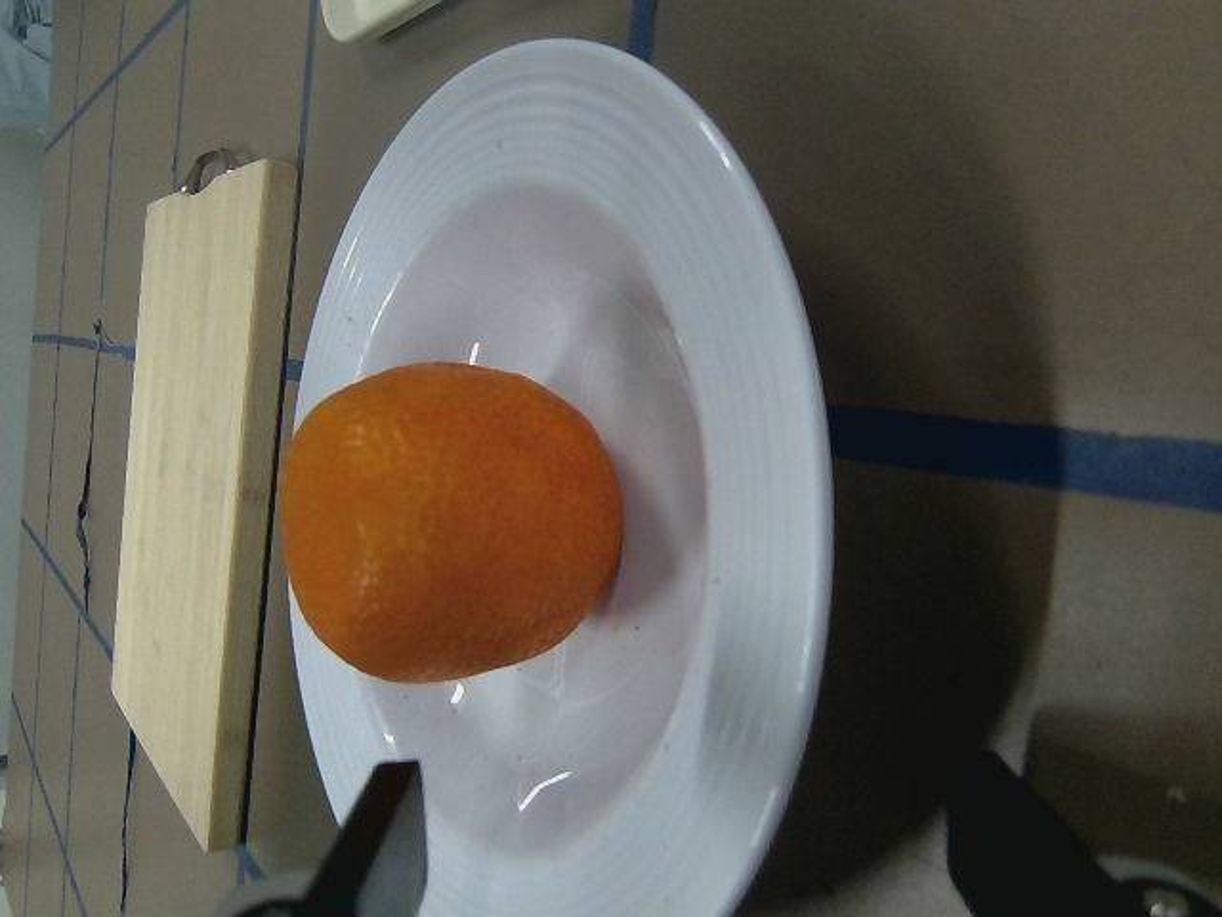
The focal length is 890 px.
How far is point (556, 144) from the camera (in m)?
0.19
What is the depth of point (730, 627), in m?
0.15
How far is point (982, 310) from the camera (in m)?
0.15
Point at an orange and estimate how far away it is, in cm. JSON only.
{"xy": [451, 511], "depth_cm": 17.1}
